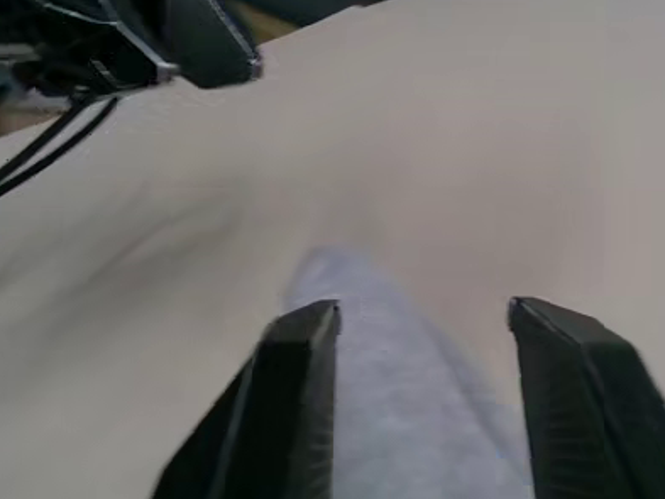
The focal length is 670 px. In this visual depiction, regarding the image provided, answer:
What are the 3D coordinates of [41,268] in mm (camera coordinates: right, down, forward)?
(-159, 10, 379)

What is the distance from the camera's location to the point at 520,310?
9.9cm

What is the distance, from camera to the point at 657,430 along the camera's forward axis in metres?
0.06

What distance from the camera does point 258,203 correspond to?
367 mm

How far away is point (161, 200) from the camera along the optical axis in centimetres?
40.3

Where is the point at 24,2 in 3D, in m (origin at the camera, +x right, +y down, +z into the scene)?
(-0.100, -0.080, 0.226)

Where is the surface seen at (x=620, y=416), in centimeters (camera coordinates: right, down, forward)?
(2.8, 1.7, 6.3)

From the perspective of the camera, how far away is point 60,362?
11.69 inches

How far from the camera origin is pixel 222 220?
364mm

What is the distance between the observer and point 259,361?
0.07 meters

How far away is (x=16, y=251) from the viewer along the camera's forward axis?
0.41 metres

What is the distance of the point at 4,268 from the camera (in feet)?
1.29
